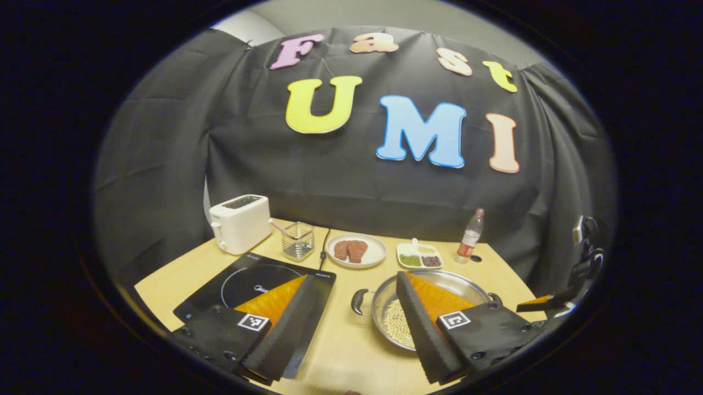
[request] Now find how far the spot at 466,224 is from the spot at 460,253. Use millimetres. No need to be exact.
[reply] approx. 201 mm
[request] Give an estimate of the distance between the spot at 403,196 and the spot at 429,113. Use millimetres. No need to be exact.
[reply] approx. 422 mm
[request] What margin of depth does the spot at 361,68 have over the spot at 364,333? Use millimetres. No need to be exact.
[reply] approx. 314 mm
[request] From where this photo was taken, how far away is the spot at 429,113? Use millimetres. No need to be exact.
[reply] approx. 596 mm
[request] What's nearer the camera in this picture, the spot at 460,253 or the spot at 466,224?
[reply] the spot at 460,253
[request] Give me the depth of the spot at 476,207. Use millimetres. No need to be exact.
[reply] approx. 632 mm
[request] From the camera, how far is the spot at 403,196? Use millimetres. No need to be exact.
[reply] approx. 691 mm
